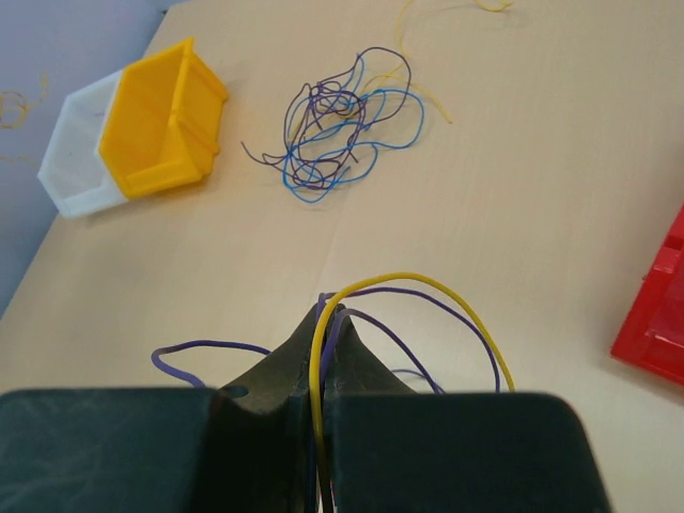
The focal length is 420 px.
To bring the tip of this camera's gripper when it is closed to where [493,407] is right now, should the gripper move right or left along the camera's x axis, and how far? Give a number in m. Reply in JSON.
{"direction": "right", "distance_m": 0.017}

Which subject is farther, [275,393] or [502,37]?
[502,37]

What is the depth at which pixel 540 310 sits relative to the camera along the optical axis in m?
0.30

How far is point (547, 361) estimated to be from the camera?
0.28 metres

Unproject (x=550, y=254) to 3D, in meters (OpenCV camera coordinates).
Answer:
(0.153, -0.003, 0.310)

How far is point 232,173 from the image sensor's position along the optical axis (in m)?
0.50

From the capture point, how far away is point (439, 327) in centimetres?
32.5

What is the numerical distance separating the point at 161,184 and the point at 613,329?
0.47 m

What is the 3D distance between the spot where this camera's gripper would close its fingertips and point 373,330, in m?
0.20

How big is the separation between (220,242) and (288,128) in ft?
0.50

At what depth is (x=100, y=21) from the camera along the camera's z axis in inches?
27.99

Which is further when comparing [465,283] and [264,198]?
[264,198]

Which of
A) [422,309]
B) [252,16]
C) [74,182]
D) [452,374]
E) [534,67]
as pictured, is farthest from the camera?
[252,16]

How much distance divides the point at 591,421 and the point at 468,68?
12.76 inches

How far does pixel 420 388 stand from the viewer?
1.030 feet

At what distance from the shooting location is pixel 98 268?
0.54 metres

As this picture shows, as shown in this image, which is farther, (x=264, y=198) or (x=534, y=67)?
(x=264, y=198)

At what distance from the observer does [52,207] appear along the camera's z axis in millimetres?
685

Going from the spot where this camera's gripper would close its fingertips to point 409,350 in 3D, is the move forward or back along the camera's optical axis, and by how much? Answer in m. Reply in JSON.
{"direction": "forward", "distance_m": 0.178}

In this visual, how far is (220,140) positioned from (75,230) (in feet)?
0.87

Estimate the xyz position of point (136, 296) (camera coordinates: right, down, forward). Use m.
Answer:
(-0.242, 0.044, 0.489)

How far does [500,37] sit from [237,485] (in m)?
0.47

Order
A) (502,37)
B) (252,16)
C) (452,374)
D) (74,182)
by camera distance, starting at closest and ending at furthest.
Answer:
(452,374) < (502,37) < (74,182) < (252,16)

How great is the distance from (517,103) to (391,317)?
0.722 ft

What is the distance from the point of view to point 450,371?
0.31 metres

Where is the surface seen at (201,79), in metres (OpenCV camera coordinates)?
(-0.176, -0.222, 0.517)

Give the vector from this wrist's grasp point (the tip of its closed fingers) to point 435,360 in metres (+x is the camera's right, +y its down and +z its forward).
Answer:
(0.074, 0.057, 0.168)
